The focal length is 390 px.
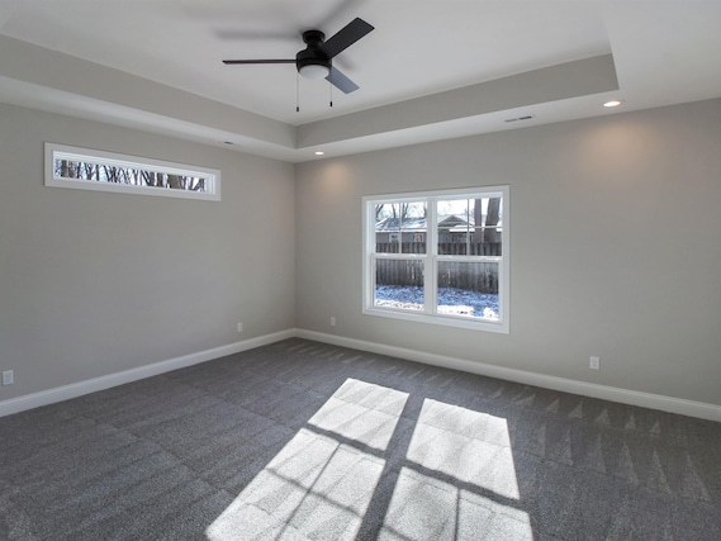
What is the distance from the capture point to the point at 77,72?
118 inches

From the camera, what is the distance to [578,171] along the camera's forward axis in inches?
150

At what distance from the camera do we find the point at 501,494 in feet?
7.70

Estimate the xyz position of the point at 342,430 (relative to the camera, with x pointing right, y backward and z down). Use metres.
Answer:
(-0.15, -3.10, 1.27)

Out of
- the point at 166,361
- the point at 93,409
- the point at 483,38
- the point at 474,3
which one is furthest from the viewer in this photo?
the point at 166,361

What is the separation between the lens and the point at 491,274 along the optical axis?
176 inches

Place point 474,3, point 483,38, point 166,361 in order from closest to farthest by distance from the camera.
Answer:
point 474,3, point 483,38, point 166,361

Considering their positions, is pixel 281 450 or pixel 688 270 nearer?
pixel 281 450

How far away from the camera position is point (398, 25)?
2.65 meters

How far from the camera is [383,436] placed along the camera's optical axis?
302 centimetres

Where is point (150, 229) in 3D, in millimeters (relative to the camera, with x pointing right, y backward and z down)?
(-2325, -4215, -447)

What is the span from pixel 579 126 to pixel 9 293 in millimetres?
5362

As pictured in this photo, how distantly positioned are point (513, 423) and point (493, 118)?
2.76 meters

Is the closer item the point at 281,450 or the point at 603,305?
the point at 281,450

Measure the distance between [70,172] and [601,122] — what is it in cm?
500

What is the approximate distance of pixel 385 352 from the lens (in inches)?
203

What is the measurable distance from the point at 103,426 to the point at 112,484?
0.92 metres

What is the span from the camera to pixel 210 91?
3.79 meters

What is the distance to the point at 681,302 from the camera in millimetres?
3441

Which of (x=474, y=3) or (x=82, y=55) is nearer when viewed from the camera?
(x=474, y=3)

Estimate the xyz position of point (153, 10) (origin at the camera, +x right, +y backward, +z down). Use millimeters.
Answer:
(-1307, -2415, -1641)

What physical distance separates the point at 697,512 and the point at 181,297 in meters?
4.71

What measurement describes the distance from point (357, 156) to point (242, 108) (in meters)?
1.63
